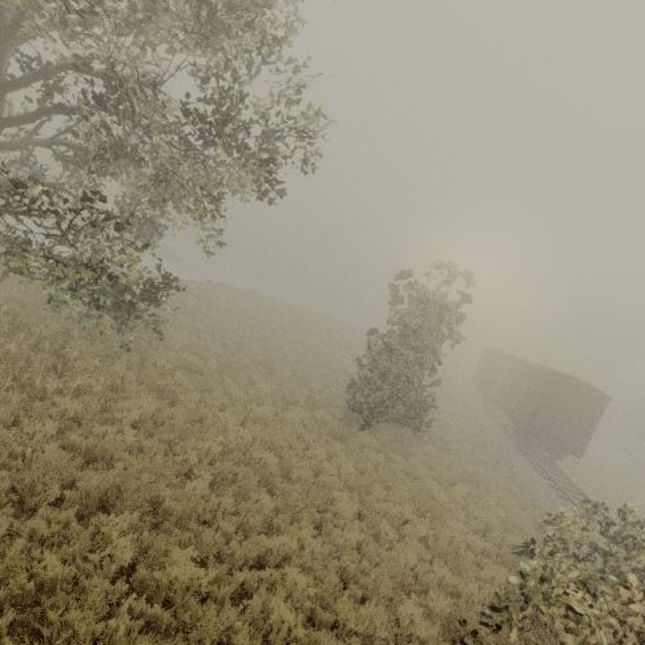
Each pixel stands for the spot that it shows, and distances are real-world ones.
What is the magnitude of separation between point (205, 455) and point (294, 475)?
2.09 m

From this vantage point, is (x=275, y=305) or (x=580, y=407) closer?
(x=580, y=407)

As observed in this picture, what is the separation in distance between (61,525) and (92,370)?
5258mm

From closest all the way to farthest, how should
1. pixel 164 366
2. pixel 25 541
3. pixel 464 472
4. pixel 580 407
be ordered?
pixel 25 541 < pixel 164 366 < pixel 464 472 < pixel 580 407

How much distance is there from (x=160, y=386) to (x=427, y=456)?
9.70 metres

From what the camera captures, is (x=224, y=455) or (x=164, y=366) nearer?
(x=224, y=455)

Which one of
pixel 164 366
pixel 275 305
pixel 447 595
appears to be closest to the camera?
pixel 447 595

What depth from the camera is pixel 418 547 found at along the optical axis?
9.44 m

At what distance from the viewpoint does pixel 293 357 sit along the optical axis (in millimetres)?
22821

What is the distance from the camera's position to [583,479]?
23127 mm

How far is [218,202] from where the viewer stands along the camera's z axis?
909cm

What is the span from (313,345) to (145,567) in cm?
2397

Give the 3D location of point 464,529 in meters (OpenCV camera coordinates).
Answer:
(3.98, 5.78, 11.42)

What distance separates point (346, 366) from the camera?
90.6ft

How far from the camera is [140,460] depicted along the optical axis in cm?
794

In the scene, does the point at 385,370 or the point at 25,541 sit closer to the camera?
the point at 25,541

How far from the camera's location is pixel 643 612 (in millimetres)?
4069

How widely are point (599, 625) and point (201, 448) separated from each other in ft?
25.8
